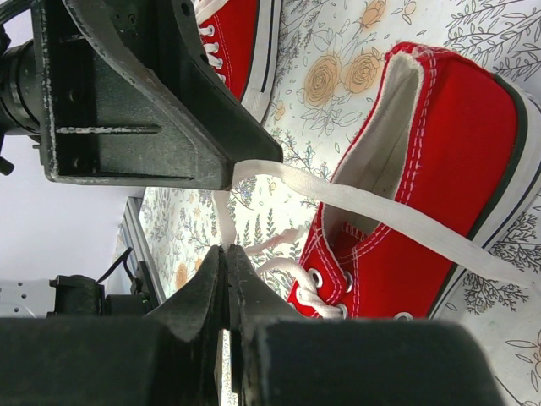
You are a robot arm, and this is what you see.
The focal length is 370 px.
My fingers vs the shoe at (237, 23): how far apart, left to right, in cm?

Roughly 0.7 cm to the right for the shoe at (237, 23).

How far should I advance the hand so its fingertips are level with the shoe at (237, 23), in cm?

25.2 cm.

